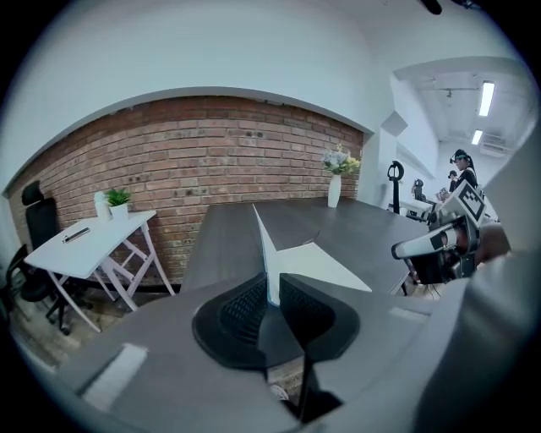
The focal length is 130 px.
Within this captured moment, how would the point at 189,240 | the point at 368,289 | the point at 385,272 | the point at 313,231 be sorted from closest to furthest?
1. the point at 368,289
2. the point at 385,272
3. the point at 313,231
4. the point at 189,240

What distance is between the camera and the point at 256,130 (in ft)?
2.33

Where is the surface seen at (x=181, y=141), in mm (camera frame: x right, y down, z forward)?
(-528, -422, 585)

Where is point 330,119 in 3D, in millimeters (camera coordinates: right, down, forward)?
(466, -771, 843)

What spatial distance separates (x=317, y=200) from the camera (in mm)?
938

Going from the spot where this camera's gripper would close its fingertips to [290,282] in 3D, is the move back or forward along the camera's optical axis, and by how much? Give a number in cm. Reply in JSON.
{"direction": "back", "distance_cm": 2.5}

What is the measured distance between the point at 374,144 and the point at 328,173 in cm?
60.1

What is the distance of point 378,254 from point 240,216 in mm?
567

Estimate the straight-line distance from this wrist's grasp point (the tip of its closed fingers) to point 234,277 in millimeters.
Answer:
190

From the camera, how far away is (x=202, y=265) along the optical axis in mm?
277

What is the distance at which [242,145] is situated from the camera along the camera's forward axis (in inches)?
28.09

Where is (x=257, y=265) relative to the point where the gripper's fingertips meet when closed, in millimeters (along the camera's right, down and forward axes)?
(-45, 71, 183)

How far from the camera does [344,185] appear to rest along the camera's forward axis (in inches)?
44.23

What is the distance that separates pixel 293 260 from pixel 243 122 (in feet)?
2.63

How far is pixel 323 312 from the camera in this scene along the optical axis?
2.34 inches

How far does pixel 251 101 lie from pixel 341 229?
88.0 centimetres

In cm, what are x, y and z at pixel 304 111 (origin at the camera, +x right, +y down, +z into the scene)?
(23.1, -74.7, 75.8)

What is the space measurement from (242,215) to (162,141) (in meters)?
0.65

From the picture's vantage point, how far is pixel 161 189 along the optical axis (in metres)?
0.62

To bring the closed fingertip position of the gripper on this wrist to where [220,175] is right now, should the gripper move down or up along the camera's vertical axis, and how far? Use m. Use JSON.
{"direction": "up", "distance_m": 0.292}

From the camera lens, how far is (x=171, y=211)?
2.236 feet

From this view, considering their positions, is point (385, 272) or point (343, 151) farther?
point (343, 151)

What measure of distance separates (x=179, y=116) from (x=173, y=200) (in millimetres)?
509

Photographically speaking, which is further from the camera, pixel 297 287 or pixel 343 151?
pixel 343 151

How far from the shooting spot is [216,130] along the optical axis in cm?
63.5

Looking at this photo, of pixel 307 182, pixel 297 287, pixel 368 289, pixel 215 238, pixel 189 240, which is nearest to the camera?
pixel 297 287
